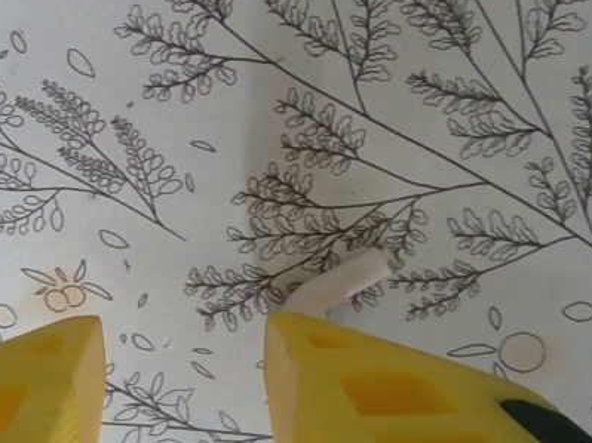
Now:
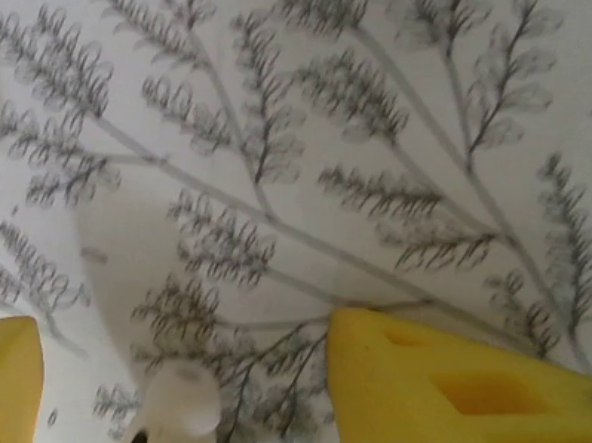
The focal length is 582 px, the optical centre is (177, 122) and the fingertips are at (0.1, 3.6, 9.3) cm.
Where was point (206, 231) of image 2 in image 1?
[307, 125]
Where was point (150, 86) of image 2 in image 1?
out of view
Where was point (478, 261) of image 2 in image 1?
[522, 149]
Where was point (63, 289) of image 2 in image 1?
[167, 180]
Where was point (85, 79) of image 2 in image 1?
out of view
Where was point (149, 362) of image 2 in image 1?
[243, 242]
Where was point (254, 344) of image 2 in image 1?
[339, 222]
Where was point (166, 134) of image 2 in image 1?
[282, 39]
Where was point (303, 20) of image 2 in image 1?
out of view
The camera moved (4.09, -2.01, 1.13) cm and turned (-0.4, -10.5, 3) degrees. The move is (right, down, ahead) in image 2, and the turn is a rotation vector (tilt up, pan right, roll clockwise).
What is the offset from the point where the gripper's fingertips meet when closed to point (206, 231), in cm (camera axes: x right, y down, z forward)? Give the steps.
Same point in image 1: (307, 125)
Lens distortion: small
Corrected for the turn = (307, 125) rotated by (0.4, 10.5, -3) degrees = (425, 111)
Disparity in x = 425 - 206 = 219 px
Pixels from centre = 425 - 177 = 248 px
Depth = (focal length * move right - pixels from centre * move ahead) / disparity = (582 * 4.09 - 248 * 1.13) / 219 = (2380.38 - 280.24) / 219 = 2100.14 / 219 = 9.6 cm
Right of the camera = (x - centre x) * depth / focal length = (206 - 177) * 9.6 / 582 = 0.5 cm
Down from the camera = (y - centre y) * depth / focal length = (231 - 122) * 9.6 / 582 = 1.8 cm
Offset = (right, down, depth) - fingertips = (0.5, 1.8, 9.6) - (0.1, 3.6, 9.3) = (0.4, -1.8, 0.3) cm
If I closed now, would that point be between the fingertips? maybe
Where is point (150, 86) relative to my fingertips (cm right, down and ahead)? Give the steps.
Same point in image 1: out of view, so can't triangulate
Depth by eye: about 9.4 cm
Right of the camera = (x - centre x) * depth / focal length = (150 - 177) * 9.4 / 582 = -0.4 cm
Down from the camera = (y - centre y) * depth / focal length = (86 - 122) * 9.4 / 582 = -0.6 cm
Offset = (right, down, depth) - fingertips = (-0.4, -0.6, 9.4) - (0.1, 3.6, 9.3) = (-0.5, -4.2, 0.1) cm
If I closed now, would that point be between the fingertips? no
